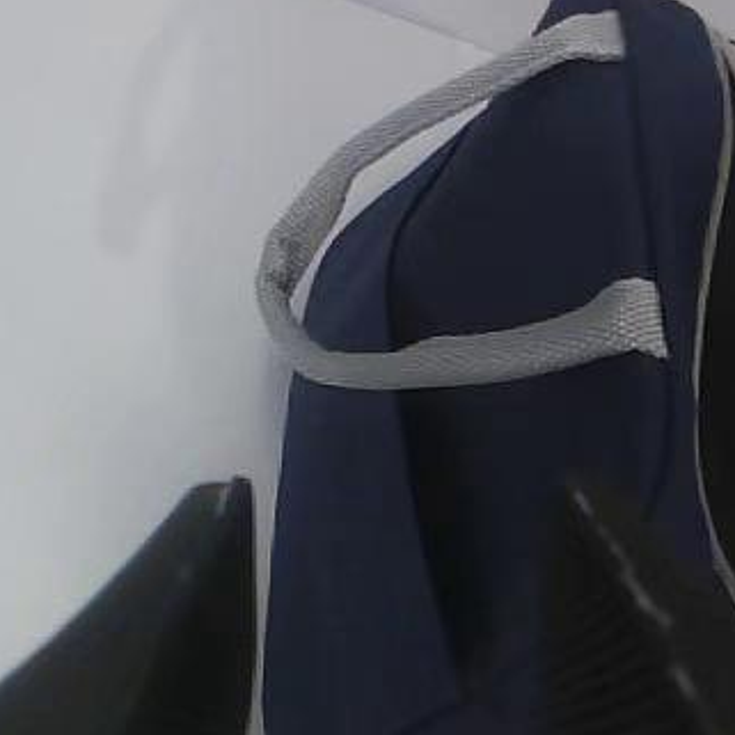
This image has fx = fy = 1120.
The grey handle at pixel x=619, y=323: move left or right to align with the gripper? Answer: left
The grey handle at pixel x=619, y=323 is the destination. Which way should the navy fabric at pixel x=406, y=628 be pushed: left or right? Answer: right
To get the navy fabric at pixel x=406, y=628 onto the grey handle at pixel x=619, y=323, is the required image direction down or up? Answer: up
